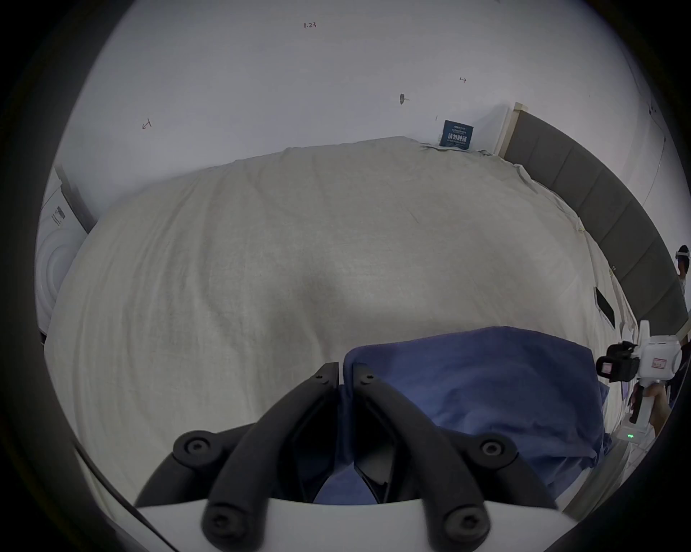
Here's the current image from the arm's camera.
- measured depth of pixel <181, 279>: 26.3 cm
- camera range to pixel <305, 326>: 23.3 cm
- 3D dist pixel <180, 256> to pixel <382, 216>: 37.8 cm
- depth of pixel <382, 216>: 35.5 cm
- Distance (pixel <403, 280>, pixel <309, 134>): 66.8 cm
